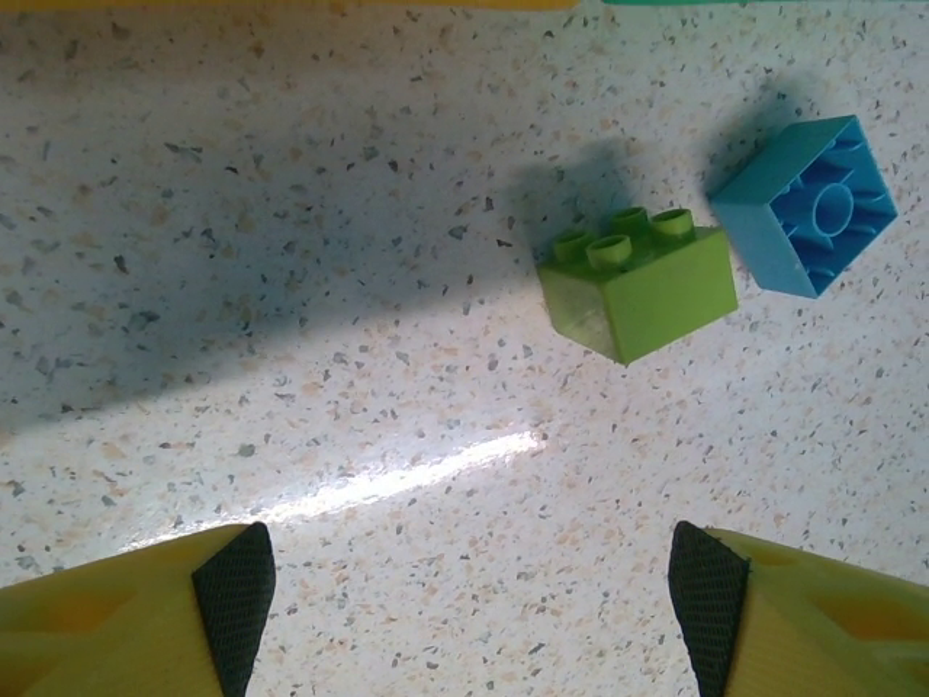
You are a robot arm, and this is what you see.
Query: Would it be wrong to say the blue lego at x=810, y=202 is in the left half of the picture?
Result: yes
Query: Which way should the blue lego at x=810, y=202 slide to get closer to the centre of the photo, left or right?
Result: left
